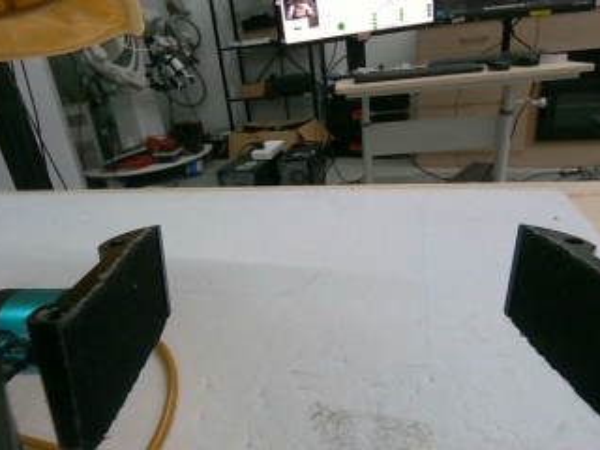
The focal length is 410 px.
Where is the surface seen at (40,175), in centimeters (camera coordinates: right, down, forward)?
(-87.9, -16.8, 135.6)

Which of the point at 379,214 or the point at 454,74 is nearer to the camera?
the point at 379,214

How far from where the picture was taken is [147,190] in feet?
1.73

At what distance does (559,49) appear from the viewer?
2.06 metres

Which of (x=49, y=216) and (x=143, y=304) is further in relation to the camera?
(x=49, y=216)

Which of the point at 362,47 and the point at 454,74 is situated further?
the point at 362,47

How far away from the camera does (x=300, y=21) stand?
5.295 feet

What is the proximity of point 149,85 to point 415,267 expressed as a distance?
9.442 ft

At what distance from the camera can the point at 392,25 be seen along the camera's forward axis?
61.59 inches

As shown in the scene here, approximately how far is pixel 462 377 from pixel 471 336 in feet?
0.10

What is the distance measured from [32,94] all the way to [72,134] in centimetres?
43.3

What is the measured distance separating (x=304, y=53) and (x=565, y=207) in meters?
3.08

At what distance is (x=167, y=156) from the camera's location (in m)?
2.88

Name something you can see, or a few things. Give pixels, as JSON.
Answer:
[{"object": "ring", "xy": [167, 394]}]

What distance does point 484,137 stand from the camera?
1.77 m

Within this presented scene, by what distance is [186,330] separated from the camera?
249 mm

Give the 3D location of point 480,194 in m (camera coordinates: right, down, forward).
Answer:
(0.176, -0.030, 0.398)

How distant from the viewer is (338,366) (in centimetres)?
21.0
